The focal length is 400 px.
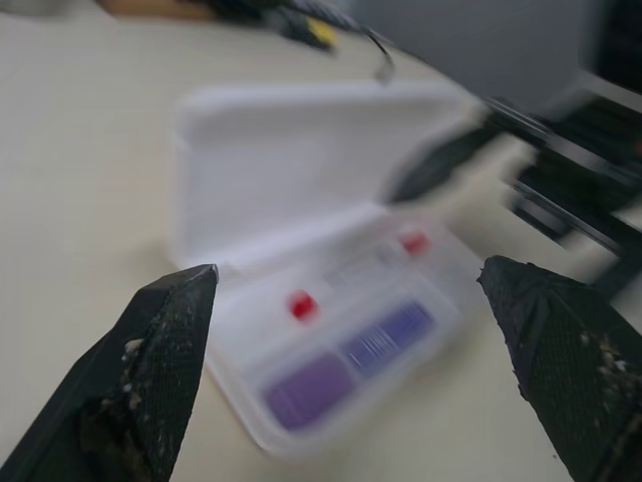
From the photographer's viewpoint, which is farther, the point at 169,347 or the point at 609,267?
the point at 609,267

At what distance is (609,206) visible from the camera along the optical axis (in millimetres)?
164

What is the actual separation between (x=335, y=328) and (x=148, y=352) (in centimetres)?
16.1

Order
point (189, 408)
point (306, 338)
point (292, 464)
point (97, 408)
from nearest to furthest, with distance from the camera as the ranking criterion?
1. point (97, 408)
2. point (189, 408)
3. point (292, 464)
4. point (306, 338)

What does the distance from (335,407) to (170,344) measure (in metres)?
0.132

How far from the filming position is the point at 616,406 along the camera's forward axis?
6.0 centimetres

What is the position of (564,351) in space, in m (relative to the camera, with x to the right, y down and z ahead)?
(0.043, 0.019, 0.070)

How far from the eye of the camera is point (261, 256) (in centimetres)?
21.3

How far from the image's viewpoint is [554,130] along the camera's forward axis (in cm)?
17.6

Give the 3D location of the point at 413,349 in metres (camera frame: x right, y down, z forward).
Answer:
(0.053, 0.061, 0.225)

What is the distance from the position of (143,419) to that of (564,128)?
19.4 centimetres

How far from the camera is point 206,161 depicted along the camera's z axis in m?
0.142

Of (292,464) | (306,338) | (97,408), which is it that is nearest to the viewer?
(97,408)

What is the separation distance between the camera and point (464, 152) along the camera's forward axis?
18.8 centimetres

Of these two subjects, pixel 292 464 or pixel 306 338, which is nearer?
pixel 292 464

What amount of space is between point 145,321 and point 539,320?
0.242 ft

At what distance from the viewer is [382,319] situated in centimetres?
23.2

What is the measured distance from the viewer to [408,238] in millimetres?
293

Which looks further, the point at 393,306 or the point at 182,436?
the point at 393,306

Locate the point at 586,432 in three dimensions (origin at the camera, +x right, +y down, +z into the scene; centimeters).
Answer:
(4.4, 3.1, 6.5)

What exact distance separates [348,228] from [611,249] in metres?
0.146

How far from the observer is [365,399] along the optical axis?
0.193 meters

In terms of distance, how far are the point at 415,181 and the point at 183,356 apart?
0.450ft
